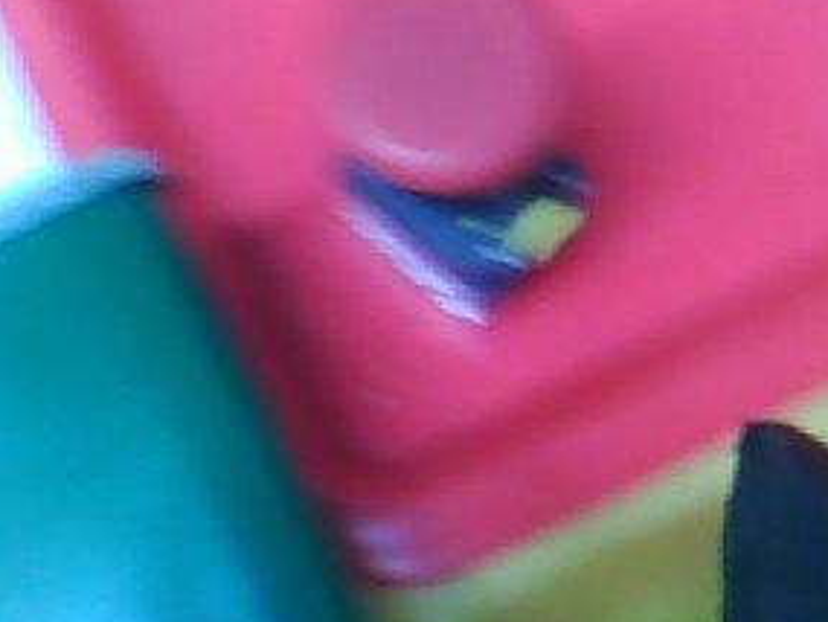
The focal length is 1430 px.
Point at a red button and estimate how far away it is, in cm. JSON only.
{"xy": [445, 62], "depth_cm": 21.6}
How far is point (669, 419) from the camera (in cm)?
24.2
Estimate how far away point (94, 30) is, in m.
0.297
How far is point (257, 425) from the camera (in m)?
0.215
